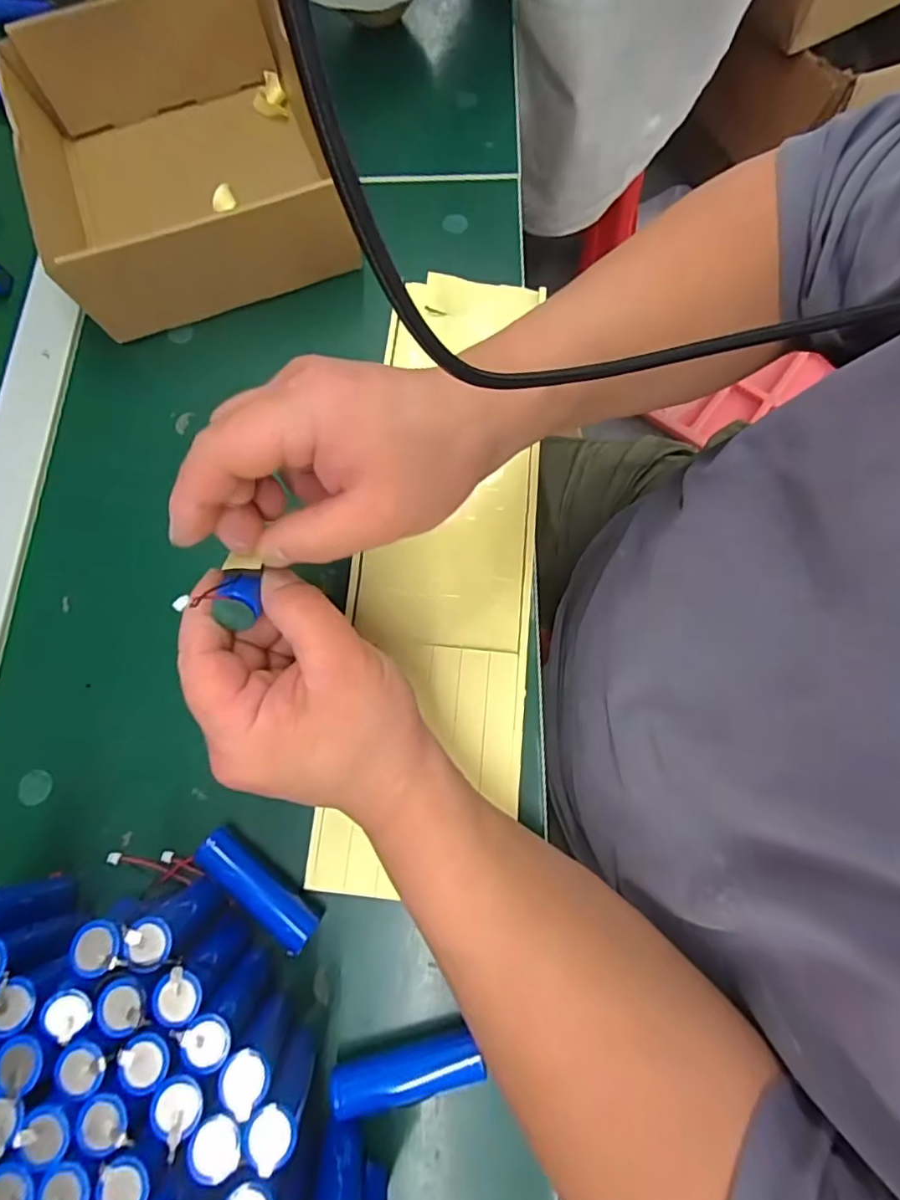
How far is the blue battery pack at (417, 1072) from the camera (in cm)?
25.0
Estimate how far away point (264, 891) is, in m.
0.265
